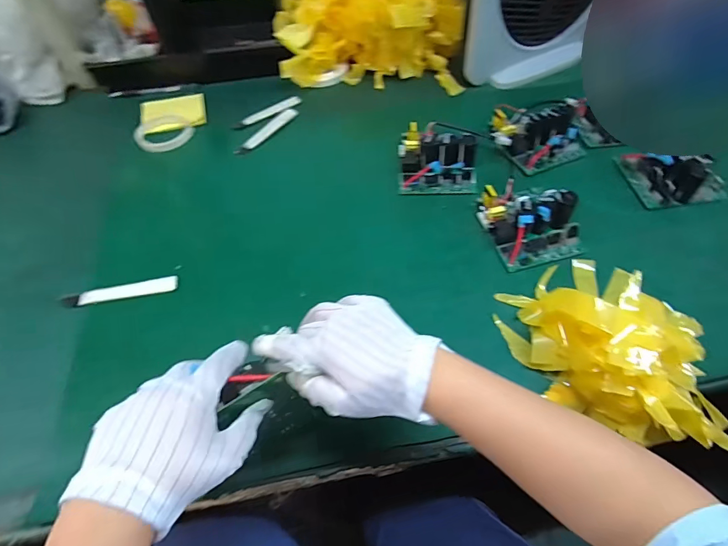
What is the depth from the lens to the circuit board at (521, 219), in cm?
57.3
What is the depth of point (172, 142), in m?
0.71
